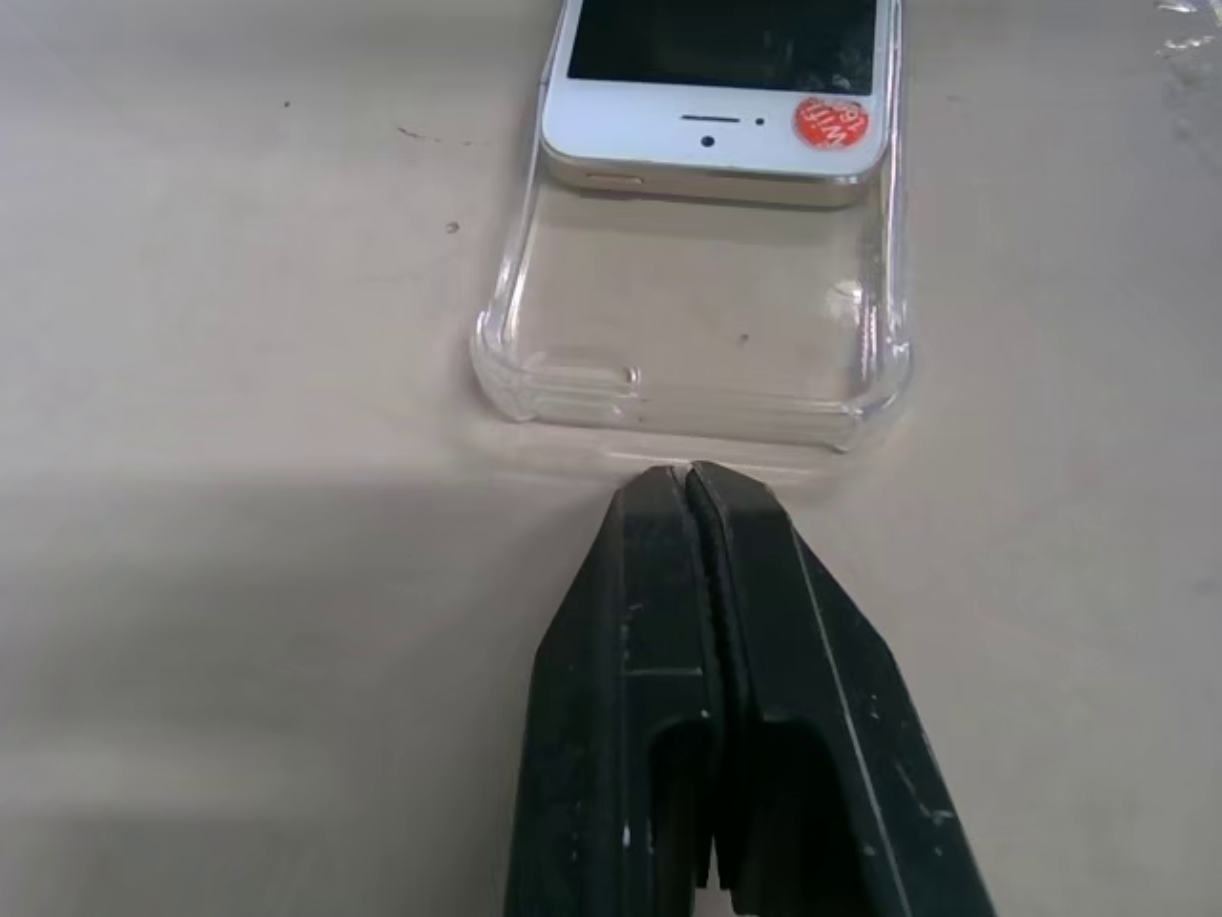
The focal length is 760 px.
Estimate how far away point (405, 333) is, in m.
0.118
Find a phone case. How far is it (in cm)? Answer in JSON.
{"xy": [642, 314], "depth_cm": 11.2}
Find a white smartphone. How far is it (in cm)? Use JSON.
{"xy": [739, 100], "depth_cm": 11.7}
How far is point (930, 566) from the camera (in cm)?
9.8
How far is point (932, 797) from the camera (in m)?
0.054
